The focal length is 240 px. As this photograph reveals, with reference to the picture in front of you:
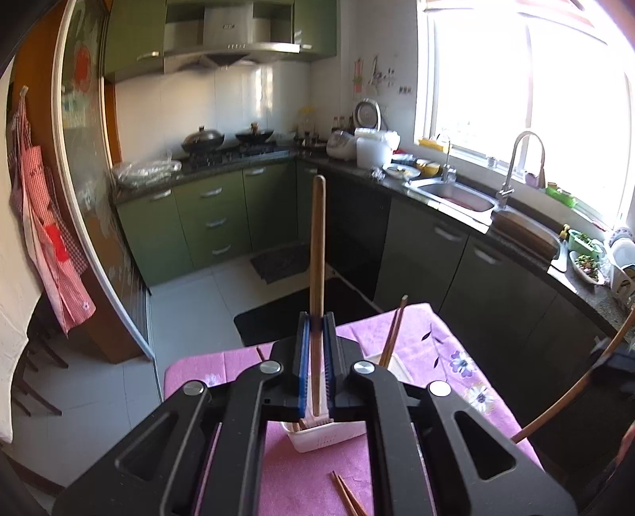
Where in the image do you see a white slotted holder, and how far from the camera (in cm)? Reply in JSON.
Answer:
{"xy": [324, 437], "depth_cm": 22.7}

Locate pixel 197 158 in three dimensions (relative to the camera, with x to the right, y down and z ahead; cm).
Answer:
(-84.2, -73.4, 150.4)

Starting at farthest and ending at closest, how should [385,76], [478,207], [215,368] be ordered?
1. [385,76]
2. [478,207]
3. [215,368]

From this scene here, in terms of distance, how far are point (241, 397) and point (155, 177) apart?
5.337 feet

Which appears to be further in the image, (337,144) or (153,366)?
(337,144)

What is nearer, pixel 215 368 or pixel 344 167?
pixel 215 368

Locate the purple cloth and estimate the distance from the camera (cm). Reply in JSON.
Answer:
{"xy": [449, 357], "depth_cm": 40.7}

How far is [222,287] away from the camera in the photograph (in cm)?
165.8

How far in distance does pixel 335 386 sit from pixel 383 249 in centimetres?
117.7

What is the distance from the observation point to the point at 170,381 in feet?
1.179

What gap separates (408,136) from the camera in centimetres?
138.5

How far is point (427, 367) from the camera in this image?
39.6 centimetres

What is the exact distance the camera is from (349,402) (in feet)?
0.223

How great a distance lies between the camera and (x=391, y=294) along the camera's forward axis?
124.6cm

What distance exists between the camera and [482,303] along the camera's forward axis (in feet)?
2.489

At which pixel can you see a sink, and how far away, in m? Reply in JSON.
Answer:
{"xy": [460, 195], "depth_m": 1.068}

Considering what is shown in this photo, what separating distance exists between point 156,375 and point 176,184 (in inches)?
44.06

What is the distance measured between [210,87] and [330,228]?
1487mm

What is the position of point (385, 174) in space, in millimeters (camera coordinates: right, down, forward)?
(359, -433, 1147)

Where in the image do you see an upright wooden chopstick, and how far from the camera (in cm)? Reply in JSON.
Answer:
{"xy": [318, 246], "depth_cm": 11.7}

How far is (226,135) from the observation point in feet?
5.640
